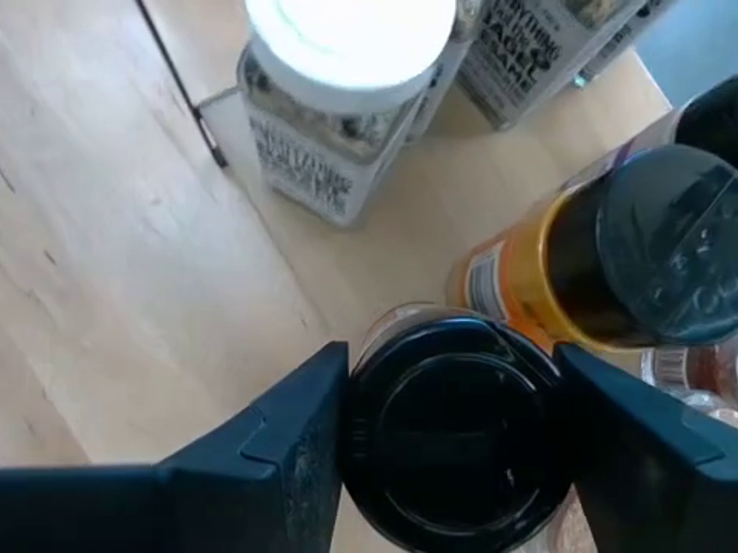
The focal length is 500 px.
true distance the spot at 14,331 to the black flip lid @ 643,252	25.0 cm
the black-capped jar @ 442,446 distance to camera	8.4 cm
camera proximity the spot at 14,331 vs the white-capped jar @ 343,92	the white-capped jar @ 343,92
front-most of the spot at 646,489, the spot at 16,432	the spot at 646,489
